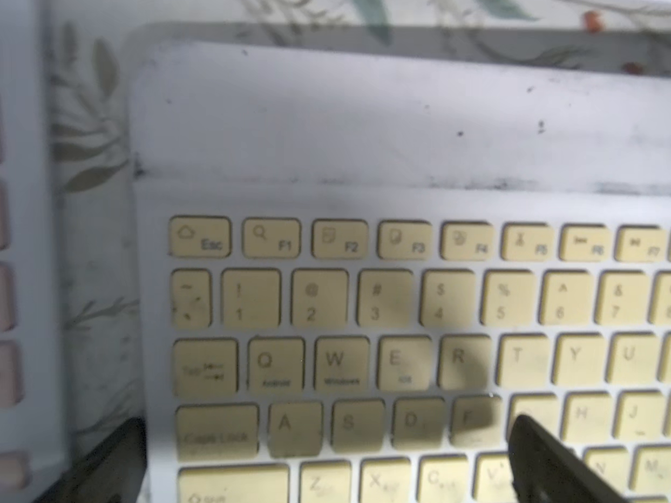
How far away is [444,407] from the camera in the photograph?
0.105 meters

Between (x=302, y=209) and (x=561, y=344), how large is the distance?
8.2 cm

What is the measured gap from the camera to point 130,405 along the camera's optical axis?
9.6cm

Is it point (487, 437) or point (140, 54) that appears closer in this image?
point (140, 54)

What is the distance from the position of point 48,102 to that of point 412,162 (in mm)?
85

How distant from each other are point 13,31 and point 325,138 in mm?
69

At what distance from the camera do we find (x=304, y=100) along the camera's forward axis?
86 mm

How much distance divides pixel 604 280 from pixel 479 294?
0.124 ft

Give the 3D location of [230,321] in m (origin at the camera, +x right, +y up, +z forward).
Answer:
(-0.026, -0.016, 0.090)

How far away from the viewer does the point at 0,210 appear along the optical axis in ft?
0.252

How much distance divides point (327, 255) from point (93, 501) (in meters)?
0.068

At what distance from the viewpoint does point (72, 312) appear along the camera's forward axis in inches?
3.42

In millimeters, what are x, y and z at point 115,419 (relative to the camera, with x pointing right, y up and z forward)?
(-57, -41, 95)

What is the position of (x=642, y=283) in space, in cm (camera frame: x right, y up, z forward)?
(8.8, -0.8, 10.8)

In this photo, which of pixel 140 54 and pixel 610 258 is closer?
pixel 140 54

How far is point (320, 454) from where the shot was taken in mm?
102

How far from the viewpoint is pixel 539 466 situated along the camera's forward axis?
3.38 inches

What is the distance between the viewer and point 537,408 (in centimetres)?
10.9

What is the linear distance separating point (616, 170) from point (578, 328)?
0.141 ft

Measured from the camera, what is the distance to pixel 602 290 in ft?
0.348
